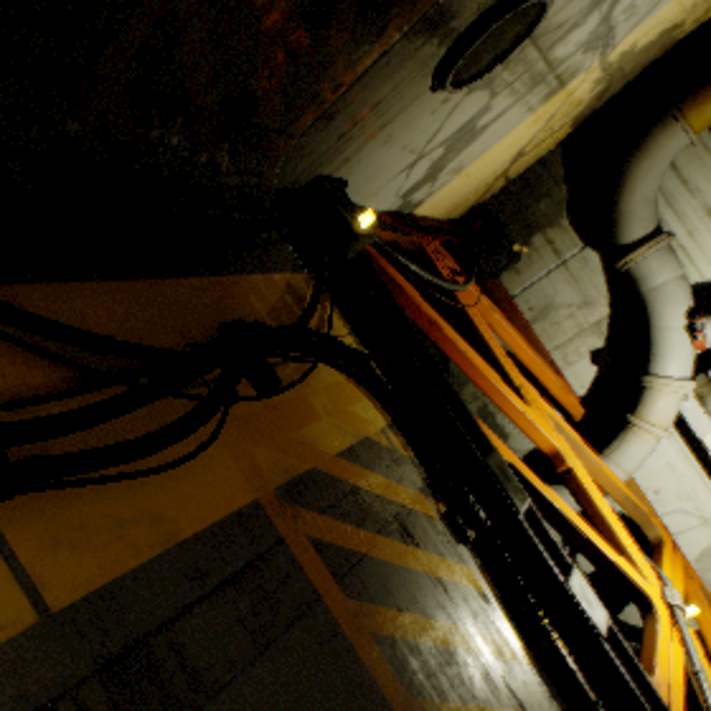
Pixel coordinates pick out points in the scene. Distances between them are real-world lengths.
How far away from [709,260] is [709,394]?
1.49m

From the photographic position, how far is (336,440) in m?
4.24

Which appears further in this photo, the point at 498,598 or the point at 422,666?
the point at 498,598

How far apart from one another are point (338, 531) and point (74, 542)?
1.61 m

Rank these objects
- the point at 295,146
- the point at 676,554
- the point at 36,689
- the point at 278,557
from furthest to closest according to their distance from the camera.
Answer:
the point at 676,554 → the point at 295,146 → the point at 278,557 → the point at 36,689

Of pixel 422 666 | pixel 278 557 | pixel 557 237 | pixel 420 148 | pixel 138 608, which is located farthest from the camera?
pixel 557 237

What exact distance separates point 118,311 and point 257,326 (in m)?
0.87

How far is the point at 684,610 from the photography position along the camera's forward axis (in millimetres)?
8107

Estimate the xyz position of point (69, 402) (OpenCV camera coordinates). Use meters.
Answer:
(-0.98, 0.16, 2.67)

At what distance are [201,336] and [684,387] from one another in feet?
24.1

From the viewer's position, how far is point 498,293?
10838 millimetres

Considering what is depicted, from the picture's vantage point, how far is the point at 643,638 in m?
7.39

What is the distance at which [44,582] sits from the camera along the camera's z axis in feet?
6.88

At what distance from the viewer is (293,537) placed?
3332 millimetres

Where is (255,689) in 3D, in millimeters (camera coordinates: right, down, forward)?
(-328, 1112, 2551)

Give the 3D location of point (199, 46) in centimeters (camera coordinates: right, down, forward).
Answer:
(-71, -130, 376)

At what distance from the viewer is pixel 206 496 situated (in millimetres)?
2999

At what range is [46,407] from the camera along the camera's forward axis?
256 cm

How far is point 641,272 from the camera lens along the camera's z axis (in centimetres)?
988

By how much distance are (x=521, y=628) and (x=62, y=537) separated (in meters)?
3.21

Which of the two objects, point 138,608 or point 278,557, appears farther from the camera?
point 278,557

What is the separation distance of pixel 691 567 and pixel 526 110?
5781 mm
